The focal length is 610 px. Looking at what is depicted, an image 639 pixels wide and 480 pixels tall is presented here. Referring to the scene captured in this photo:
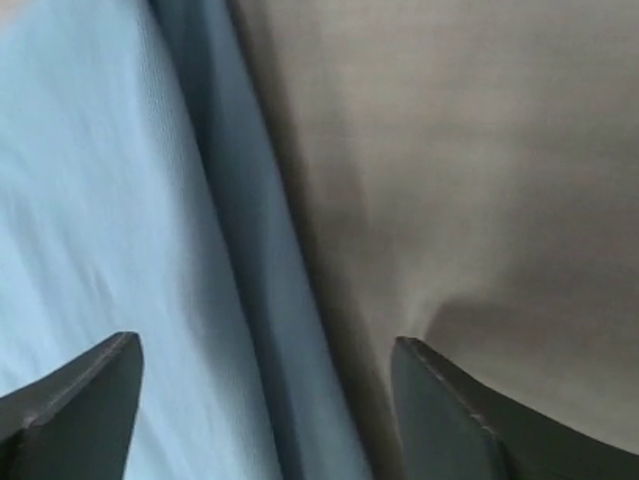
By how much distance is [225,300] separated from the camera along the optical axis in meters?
0.171

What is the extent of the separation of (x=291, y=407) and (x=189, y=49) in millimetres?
103

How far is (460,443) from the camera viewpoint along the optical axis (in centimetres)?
9.7

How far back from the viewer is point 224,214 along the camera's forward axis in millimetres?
172

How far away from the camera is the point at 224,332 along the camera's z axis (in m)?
0.171

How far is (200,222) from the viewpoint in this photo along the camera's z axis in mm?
167

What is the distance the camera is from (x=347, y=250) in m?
0.160

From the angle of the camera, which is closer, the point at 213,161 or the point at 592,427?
the point at 592,427

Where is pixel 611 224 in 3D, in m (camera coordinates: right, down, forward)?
(0.055, -0.003, 0.120)

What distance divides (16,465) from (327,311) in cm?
10.3

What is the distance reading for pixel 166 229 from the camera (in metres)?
0.172

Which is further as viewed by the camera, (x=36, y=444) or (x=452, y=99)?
(x=452, y=99)

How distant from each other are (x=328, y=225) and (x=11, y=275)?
156 millimetres

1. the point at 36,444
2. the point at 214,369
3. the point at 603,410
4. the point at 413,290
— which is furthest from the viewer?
the point at 214,369

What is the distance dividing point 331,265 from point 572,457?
0.311ft

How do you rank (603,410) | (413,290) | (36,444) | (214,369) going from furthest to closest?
(214,369) → (413,290) → (603,410) → (36,444)

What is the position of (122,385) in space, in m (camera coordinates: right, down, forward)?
(-0.043, 0.032, 0.129)

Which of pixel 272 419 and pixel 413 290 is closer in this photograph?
pixel 413 290

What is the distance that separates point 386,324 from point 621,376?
0.055 metres

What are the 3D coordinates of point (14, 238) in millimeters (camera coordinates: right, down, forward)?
(-121, -1, 234)

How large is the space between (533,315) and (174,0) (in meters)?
0.120

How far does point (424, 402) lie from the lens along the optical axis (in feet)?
0.391

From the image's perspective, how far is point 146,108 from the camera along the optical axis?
0.163m
